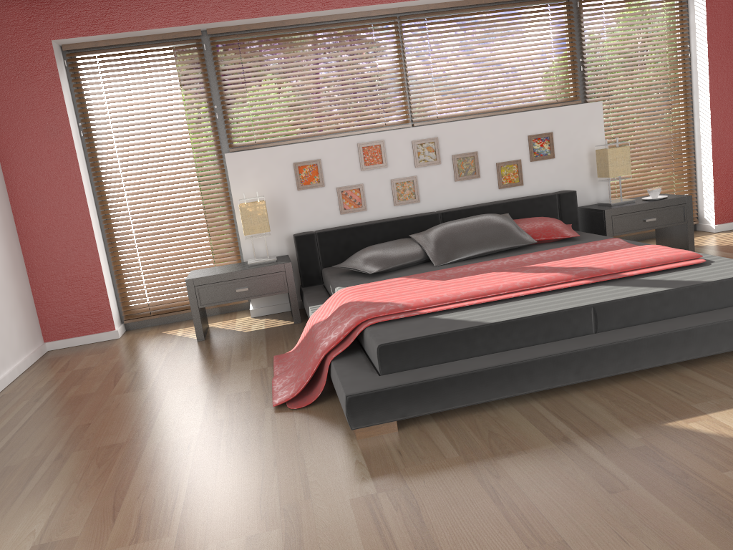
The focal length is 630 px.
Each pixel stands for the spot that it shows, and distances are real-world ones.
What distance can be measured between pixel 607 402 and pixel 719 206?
12.3 ft

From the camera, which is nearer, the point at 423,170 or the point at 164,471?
the point at 164,471

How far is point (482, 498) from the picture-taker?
1.88 meters

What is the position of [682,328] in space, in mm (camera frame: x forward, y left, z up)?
(2550, -1270, -214)

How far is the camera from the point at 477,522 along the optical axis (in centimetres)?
177

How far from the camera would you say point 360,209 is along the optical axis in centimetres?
470

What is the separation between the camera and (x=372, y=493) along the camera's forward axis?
2.00 m

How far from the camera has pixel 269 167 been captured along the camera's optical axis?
455 centimetres

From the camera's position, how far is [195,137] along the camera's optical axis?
4.69 meters

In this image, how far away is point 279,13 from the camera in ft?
14.8

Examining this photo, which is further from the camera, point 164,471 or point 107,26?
point 107,26

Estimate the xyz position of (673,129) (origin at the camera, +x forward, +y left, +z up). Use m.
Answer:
(5.34, -2.58, 1.22)

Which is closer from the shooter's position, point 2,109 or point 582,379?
point 582,379

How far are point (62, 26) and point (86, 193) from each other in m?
1.12

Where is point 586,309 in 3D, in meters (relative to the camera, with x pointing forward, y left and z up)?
(2.63, -0.91, -0.14)

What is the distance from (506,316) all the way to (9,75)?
3719 millimetres

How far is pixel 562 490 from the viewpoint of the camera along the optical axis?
186cm

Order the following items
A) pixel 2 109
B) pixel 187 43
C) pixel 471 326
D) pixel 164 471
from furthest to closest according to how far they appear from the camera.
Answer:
pixel 187 43, pixel 2 109, pixel 471 326, pixel 164 471

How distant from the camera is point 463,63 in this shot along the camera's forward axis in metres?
4.95

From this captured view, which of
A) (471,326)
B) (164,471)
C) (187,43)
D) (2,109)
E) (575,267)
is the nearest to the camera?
(164,471)

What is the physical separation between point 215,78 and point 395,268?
2044 millimetres

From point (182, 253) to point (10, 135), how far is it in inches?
54.5

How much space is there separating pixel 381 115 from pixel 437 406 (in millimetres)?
3047
